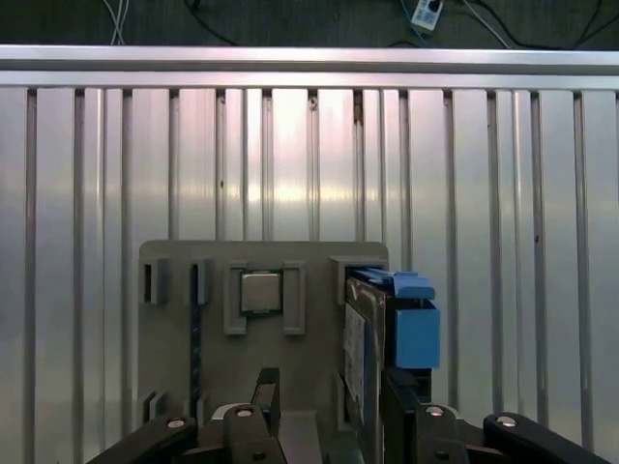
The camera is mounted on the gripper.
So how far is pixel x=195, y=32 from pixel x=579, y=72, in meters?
1.122 m

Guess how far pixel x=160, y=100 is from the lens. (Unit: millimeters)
330 mm

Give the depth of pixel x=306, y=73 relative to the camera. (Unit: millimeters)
334 mm

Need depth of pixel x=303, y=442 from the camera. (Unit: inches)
10.8 in

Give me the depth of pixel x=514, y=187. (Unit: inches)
13.5 in

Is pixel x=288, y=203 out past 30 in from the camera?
no

